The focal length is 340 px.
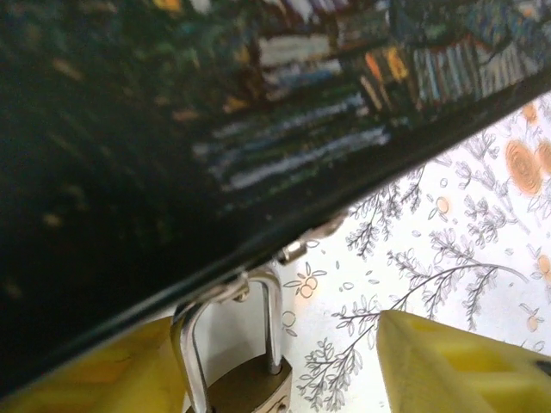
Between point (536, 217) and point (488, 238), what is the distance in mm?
60

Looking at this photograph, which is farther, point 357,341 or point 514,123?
point 514,123

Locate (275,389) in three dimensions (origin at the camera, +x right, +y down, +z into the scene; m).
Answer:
(-0.001, 0.049, 0.089)

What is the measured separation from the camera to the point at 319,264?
135mm

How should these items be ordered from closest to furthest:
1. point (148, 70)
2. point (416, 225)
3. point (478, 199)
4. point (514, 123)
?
point (148, 70)
point (416, 225)
point (478, 199)
point (514, 123)

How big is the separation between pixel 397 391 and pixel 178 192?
79 mm

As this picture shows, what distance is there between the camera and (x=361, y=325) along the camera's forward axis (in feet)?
0.449

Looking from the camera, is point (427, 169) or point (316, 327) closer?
point (316, 327)

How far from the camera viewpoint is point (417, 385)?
69 mm

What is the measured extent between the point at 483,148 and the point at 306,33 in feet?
0.689

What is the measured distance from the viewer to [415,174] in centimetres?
17.4

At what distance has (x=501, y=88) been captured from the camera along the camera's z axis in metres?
0.061

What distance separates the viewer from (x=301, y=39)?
0.041 meters

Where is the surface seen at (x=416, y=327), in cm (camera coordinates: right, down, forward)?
(3.3, 2.9, 8.0)

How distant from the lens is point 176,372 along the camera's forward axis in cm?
8.4

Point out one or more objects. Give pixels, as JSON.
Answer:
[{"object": "latch ring", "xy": [295, 250]}, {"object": "thin silver shackle", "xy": [272, 314]}]

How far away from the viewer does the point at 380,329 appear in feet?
0.304
